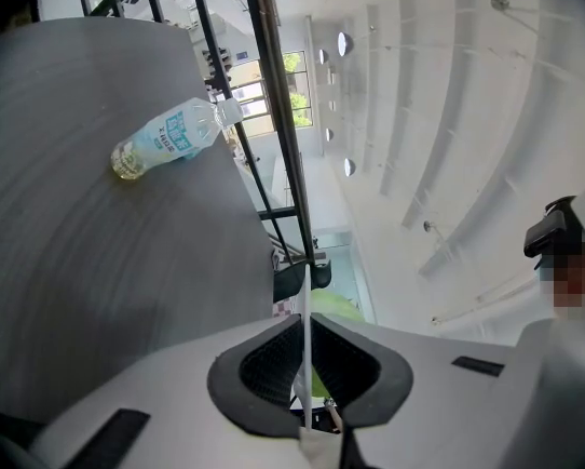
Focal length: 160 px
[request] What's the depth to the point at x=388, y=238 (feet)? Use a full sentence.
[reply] From the viewpoint of this photo, the point at x=388, y=238 is 12.2 ft away.
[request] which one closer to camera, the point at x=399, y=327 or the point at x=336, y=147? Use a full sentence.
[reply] The point at x=399, y=327 and the point at x=336, y=147 differ in depth, and the closer of them is the point at x=399, y=327.
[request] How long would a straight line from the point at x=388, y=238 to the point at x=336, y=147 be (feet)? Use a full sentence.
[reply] The segment joining the point at x=388, y=238 and the point at x=336, y=147 has a length of 13.4 ft.
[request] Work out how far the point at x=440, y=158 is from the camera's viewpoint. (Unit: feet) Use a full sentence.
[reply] The camera is separated from the point at x=440, y=158 by 7.0 ft.
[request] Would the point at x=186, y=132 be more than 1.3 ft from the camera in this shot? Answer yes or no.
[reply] No
